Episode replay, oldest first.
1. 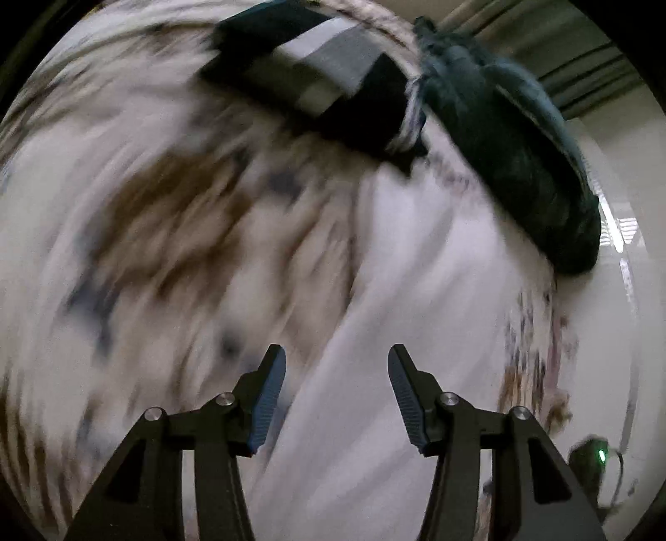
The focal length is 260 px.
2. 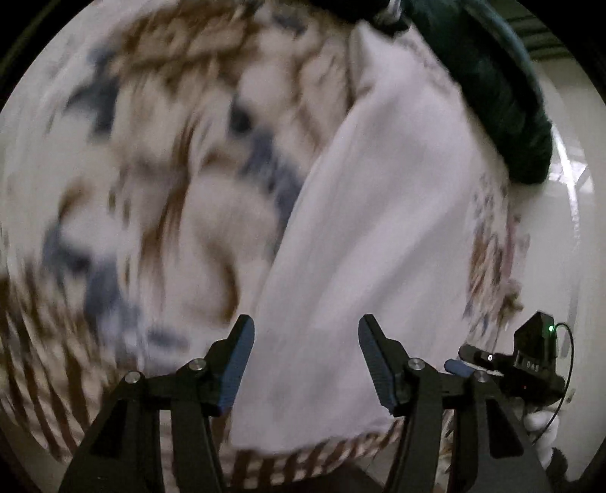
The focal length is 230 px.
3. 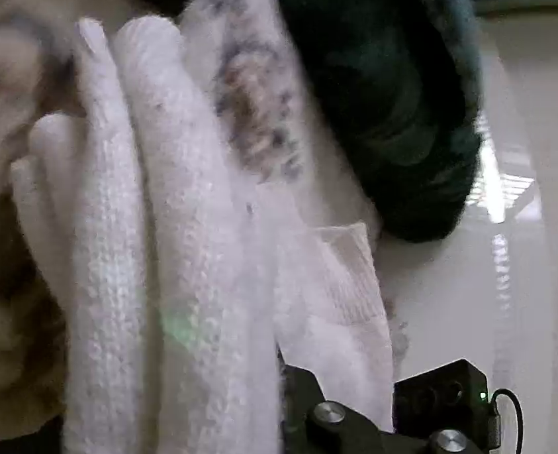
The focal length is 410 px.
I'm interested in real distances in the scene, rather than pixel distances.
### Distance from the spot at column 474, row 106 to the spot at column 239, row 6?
About 40.1 cm apart.

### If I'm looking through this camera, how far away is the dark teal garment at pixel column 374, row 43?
It's 49.6 cm away.

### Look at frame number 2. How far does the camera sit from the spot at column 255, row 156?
It's roughly 15.8 cm from the lens.

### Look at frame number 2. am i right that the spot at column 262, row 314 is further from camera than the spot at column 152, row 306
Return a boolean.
true

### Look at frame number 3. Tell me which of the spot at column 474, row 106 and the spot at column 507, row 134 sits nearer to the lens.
That would be the spot at column 474, row 106.

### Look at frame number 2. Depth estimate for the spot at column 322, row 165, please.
18.9 cm, roughly.

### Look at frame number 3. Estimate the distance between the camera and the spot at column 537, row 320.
87.9 cm, roughly.

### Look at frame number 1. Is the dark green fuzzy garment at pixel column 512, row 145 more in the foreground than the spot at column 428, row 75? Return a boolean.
true

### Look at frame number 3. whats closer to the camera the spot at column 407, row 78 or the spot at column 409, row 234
The spot at column 407, row 78, by the look of it.

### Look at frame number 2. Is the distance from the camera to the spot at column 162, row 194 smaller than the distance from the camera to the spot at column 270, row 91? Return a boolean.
true

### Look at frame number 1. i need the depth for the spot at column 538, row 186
I'd estimate 45.4 cm.

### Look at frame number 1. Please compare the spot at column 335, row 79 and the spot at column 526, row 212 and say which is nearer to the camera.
The spot at column 335, row 79 is closest.

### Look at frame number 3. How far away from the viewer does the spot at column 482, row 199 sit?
About 105.4 cm from the camera.

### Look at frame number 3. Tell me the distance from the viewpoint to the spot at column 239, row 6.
Close to 35.3 cm.

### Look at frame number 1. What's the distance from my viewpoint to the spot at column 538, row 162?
About 41.4 cm.

